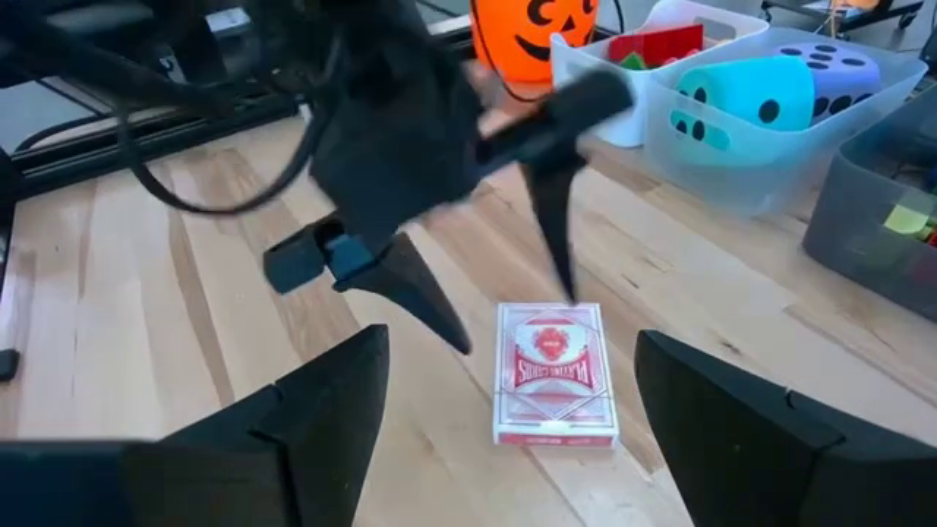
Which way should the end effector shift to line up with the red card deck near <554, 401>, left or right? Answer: right
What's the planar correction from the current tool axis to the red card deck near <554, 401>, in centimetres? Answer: right 3.7 centimetres / down 11.1 centimetres
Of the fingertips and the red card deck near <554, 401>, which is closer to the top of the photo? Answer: the fingertips
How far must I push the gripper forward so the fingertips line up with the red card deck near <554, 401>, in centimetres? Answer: around 12.8 centimetres
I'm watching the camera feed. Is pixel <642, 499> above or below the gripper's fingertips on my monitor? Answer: below
